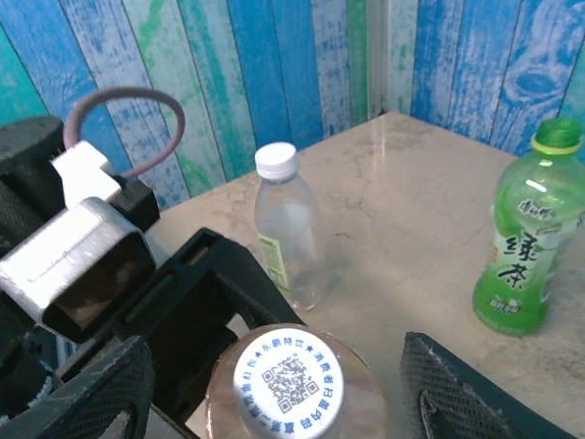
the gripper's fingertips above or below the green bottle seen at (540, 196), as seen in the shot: below
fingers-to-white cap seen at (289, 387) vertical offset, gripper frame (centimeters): 0.9 down
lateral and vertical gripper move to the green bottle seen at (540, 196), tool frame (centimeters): 20.1 right, 4.3 down
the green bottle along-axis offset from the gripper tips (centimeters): 20.0
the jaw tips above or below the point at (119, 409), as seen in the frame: above
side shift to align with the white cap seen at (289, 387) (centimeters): 0.3 right
